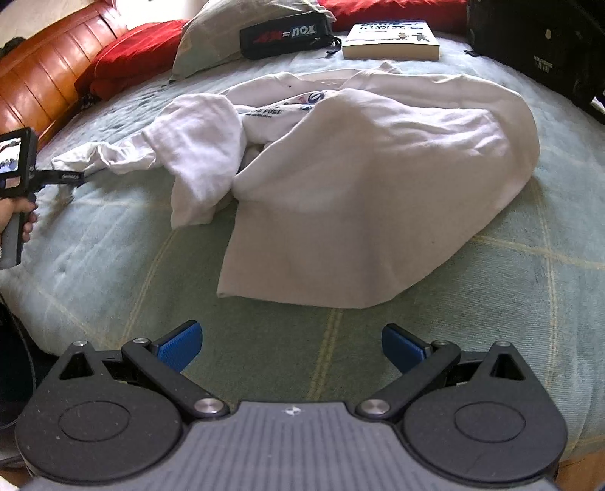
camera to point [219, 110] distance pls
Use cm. 18.0
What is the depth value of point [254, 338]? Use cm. 17.4
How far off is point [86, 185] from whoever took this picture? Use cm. 36.6
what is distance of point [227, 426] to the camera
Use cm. 5.0
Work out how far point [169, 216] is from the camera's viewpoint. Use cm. 25.5
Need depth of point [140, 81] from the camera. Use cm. 73.8
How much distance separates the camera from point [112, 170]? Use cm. 33.2
